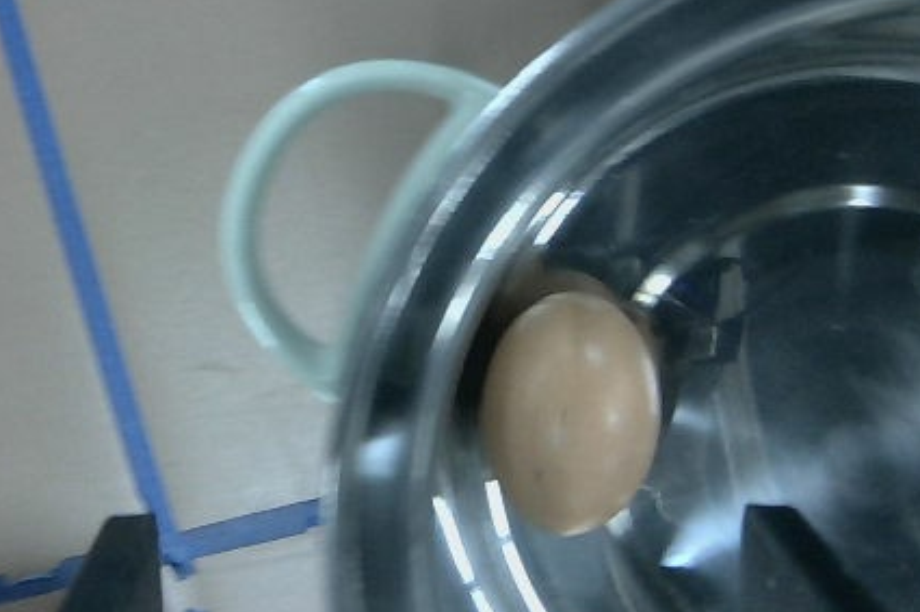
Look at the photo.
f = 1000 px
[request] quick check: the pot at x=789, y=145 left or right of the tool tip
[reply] right
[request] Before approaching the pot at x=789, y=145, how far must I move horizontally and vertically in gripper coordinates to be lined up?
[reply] right 9.1 centimeters, up 5.7 centimeters
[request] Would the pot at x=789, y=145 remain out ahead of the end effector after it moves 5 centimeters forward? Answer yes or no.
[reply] yes
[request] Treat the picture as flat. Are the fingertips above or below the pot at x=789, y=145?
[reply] below
